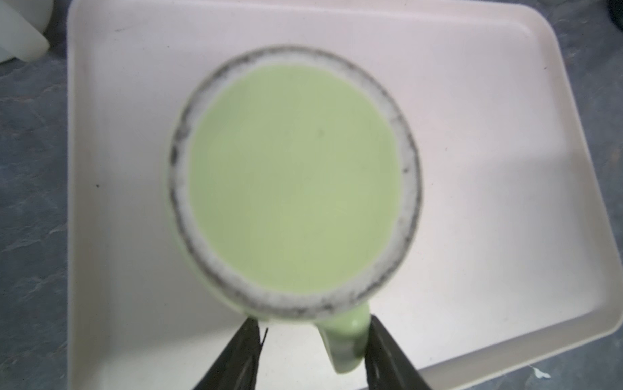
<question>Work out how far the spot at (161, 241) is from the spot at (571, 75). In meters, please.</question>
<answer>Best guess: 0.393 m.</answer>
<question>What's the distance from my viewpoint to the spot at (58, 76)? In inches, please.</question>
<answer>Approximately 5.4 in.</answer>
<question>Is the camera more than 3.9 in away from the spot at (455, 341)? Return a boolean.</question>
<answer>True</answer>
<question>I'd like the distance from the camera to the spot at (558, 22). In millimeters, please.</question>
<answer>Around 238 mm.</answer>
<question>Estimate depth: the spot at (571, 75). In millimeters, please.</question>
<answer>Roughly 229 mm from the viewpoint.</answer>
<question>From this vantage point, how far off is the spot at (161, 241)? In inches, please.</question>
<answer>Its depth is about 5.3 in.</answer>
